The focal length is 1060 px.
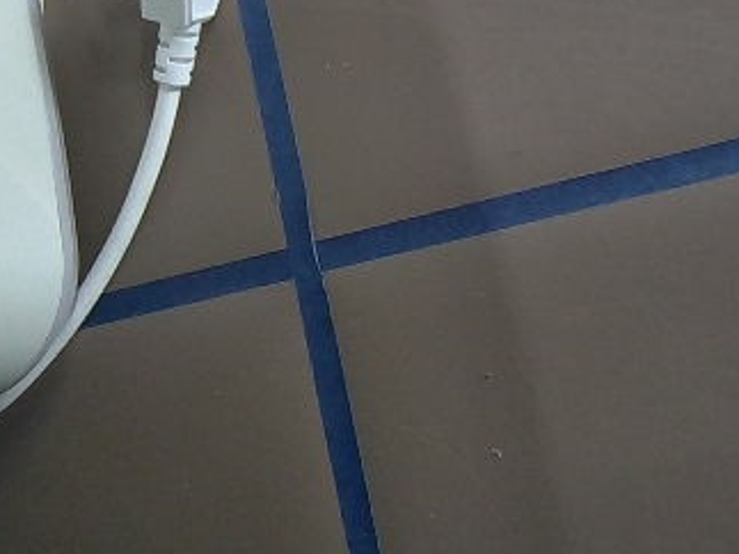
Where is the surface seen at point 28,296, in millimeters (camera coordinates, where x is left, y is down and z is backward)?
(98, 5, -324)

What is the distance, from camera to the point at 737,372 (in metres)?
0.298

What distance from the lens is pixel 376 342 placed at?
33.3 cm

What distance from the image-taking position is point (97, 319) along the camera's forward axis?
1.192 feet

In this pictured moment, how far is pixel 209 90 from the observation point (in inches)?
13.76

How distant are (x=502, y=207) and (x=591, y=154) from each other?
31 mm

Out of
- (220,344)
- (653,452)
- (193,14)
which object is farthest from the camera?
(220,344)

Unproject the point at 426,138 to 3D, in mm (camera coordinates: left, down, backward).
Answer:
(-17, -43, -326)

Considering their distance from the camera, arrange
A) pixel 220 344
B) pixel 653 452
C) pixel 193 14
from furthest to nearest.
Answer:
pixel 220 344
pixel 193 14
pixel 653 452

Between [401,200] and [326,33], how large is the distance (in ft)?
0.194

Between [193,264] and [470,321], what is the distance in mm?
93

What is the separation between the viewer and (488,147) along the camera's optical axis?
320 millimetres

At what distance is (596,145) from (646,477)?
0.320ft

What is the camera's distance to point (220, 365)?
0.350 m

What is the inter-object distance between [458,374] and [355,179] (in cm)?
6.8

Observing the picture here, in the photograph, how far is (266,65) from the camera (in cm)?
34.3

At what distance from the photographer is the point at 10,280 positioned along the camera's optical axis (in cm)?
31.6

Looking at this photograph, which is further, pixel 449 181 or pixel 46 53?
pixel 46 53

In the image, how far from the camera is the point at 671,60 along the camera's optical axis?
301 millimetres

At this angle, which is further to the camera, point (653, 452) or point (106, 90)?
point (106, 90)

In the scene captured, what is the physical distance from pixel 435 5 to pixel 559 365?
0.116 metres

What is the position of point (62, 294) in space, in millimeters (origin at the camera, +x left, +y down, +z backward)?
(93, 5, -339)
